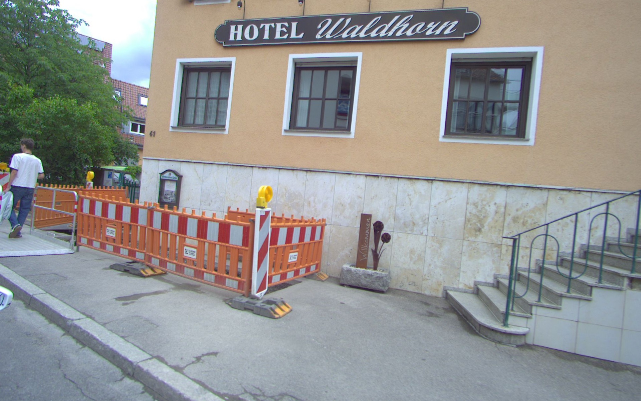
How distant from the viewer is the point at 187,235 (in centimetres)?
474

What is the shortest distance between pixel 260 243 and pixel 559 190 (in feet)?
16.3

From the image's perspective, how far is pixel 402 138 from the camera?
6.15 meters

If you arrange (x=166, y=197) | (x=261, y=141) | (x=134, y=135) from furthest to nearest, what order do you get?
(x=134, y=135), (x=166, y=197), (x=261, y=141)

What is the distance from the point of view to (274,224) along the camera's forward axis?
21.2 ft

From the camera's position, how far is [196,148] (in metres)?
7.35

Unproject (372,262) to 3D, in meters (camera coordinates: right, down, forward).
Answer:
(0.96, 0.97, 6.27)

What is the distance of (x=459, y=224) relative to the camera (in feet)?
19.4

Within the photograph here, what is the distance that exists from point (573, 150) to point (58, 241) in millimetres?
9469

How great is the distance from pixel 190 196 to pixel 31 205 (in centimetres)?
310

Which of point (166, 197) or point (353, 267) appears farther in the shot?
point (166, 197)

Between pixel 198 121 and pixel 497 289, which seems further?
pixel 198 121

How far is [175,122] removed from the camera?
758 centimetres

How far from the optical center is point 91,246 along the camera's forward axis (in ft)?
19.7

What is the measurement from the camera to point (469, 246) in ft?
19.2

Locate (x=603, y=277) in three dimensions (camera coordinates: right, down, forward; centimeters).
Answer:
(352, 82, 413)

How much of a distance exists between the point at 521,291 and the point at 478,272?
950 mm

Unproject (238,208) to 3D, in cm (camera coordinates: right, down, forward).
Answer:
(-177, -2, 697)

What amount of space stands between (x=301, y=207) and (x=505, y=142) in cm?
389

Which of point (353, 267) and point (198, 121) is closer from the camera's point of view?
point (353, 267)

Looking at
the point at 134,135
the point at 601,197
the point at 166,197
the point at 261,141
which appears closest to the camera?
the point at 601,197

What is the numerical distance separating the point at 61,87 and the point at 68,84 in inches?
98.0

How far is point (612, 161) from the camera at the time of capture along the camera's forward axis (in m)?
5.30
